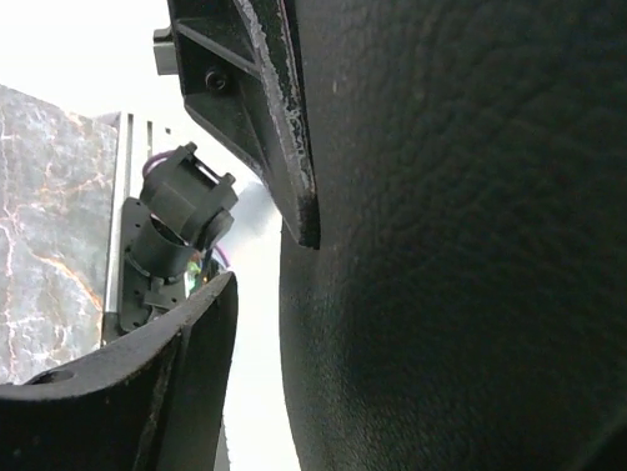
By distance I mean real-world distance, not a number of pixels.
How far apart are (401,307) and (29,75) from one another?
718 mm

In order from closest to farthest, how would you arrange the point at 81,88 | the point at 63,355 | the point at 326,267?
the point at 326,267, the point at 63,355, the point at 81,88

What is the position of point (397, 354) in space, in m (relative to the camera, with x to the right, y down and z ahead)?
(0.012, 0.017, 0.071)

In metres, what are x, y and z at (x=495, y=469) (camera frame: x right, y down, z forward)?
(0.024, 0.030, 0.064)

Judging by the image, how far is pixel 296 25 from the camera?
8.8 cm

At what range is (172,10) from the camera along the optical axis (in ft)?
0.42

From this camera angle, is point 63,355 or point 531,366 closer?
point 531,366

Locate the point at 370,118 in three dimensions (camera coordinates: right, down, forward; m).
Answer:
(0.008, -0.016, 0.067)

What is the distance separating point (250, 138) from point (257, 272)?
53.4 centimetres

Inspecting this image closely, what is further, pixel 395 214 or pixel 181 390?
pixel 181 390

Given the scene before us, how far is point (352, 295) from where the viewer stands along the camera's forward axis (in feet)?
0.26

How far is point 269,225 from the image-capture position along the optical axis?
730 mm

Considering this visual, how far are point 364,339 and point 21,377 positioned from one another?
0.40 meters

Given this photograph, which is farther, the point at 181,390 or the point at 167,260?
the point at 167,260

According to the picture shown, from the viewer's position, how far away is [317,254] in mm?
92

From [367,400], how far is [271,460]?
16.87 inches

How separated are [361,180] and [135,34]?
0.68 metres

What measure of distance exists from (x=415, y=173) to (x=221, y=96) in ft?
0.30

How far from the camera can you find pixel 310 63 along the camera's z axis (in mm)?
83

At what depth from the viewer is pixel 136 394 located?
73 millimetres

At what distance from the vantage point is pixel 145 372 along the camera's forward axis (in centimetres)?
7.6

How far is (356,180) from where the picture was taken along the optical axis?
7.2 centimetres

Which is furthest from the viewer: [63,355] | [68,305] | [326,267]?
[68,305]
